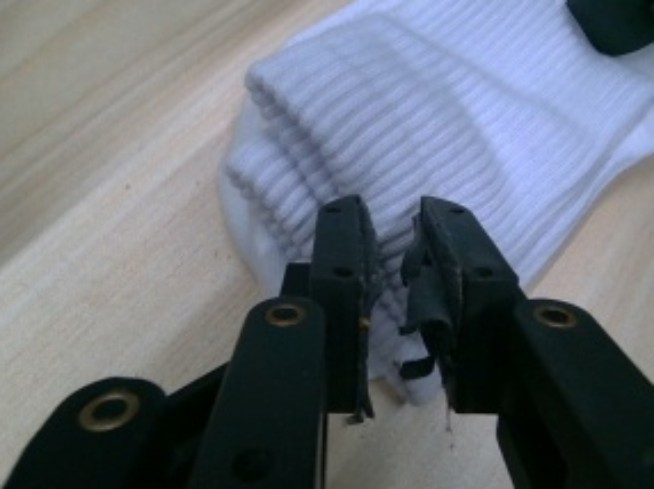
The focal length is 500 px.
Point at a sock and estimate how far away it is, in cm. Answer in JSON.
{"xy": [481, 101], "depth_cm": 12.7}
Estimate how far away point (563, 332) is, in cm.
6.3
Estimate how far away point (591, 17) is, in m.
0.140
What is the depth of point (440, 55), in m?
0.131
